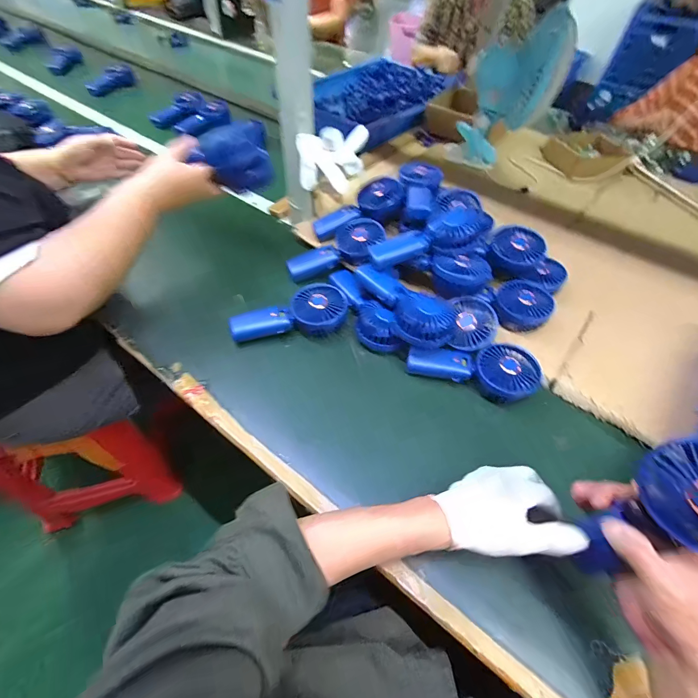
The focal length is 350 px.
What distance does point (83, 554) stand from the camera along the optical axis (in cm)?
86.0

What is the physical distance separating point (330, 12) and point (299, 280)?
1775 mm

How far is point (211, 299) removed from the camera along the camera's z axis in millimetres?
748

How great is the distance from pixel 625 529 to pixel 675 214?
909 millimetres

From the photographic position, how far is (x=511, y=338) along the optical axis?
1.849 ft

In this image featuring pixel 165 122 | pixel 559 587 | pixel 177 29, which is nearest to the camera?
pixel 559 587

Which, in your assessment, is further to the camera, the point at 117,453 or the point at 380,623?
the point at 117,453

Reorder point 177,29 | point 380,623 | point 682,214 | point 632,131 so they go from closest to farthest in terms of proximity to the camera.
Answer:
point 380,623 < point 682,214 < point 632,131 < point 177,29

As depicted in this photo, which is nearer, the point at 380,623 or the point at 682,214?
the point at 380,623

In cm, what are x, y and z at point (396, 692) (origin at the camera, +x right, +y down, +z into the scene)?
(4.7, 34.1, 34.3)

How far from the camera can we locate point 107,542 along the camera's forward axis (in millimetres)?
900

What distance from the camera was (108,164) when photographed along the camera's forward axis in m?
0.745

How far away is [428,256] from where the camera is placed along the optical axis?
0.566 meters

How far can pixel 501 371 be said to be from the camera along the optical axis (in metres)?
0.490

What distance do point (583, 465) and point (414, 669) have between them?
0.311 m

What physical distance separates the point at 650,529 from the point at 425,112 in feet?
3.544

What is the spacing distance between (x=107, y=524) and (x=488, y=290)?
109.0 centimetres

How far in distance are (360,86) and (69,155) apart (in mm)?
897

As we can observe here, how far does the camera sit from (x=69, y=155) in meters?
0.684

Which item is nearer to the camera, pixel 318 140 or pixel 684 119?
pixel 318 140

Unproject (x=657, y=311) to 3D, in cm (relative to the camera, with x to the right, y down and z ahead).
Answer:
(53.2, -6.4, 59.6)

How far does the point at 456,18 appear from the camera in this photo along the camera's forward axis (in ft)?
4.544

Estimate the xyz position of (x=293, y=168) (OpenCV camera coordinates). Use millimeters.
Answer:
(-101, -332, 635)
